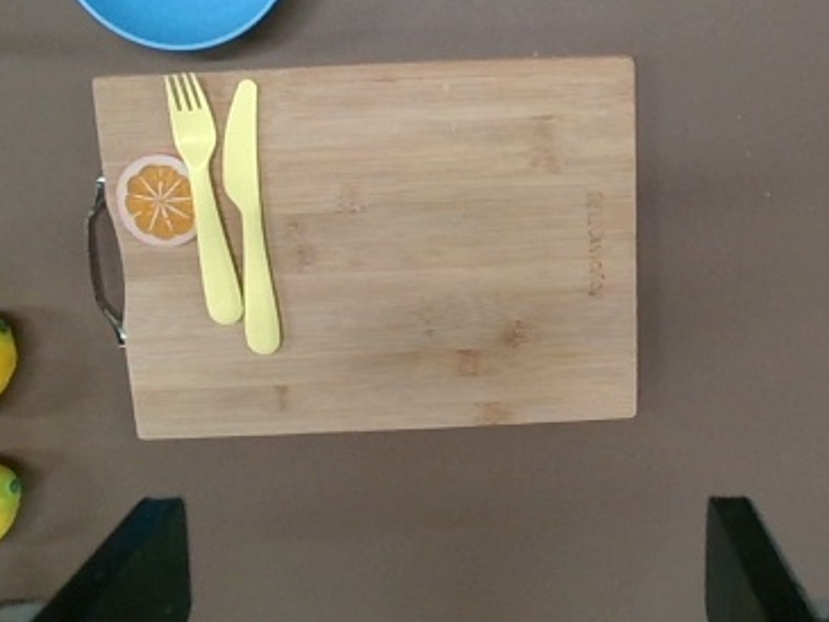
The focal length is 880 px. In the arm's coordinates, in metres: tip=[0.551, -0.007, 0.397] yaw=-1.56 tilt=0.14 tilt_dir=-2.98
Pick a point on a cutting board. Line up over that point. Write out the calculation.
Cutting board: pixel (448, 198)
Going straight down, the gripper lands at: (474, 146)
Error right in the image ≈ -0.017 m
Error up in the image ≈ -0.033 m
Image right, in the arm's axes = (cos(yaw), sin(yaw)) = (cos(-1.56), sin(-1.56)) = (0.011, -1.000)
Image up, in the arm's axes = (-sin(yaw), cos(yaw)) = (1.000, 0.011)
Move = error right · image right + error up · image up = -0.017 · (0.011, -1.000) + (-0.033) · (1.000, 0.011) = (-0.033, 0.017) m
Goal = tip + move = (0.551, -0.007) + (-0.033, 0.017) = (0.518, 0.010) m
Length of the move = √((-0.033)² + 0.017²) = 0.037 m
Lined up already (within 0.02 m)? 0.037 ≥ 0.02, so no
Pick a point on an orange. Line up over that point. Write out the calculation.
Orange: pixel (151, 196)
Going straight down, the gripper lands at: (474, 146)
Error right in the image ≈ -0.200 m
Error up in the image ≈ -0.026 m
Image right, in the arm's axes = (cos(yaw), sin(yaw)) = (cos(-1.56), sin(-1.56)) = (0.011, -1.000)
Image up, in the arm's axes = (-sin(yaw), cos(yaw)) = (1.000, 0.011)
Move = error right · image right + error up · image up = -0.200 · (0.011, -1.000) + (-0.026) · (1.000, 0.011) = (-0.028, 0.200) m
Goal = tip + move = (0.551, -0.007) + (-0.028, 0.200) = (0.523, 0.193) m
Length of the move = √((-0.028)² + 0.200²) = 0.202 m
Lined up already (within 0.02 m)? 0.202 ≥ 0.02, so no
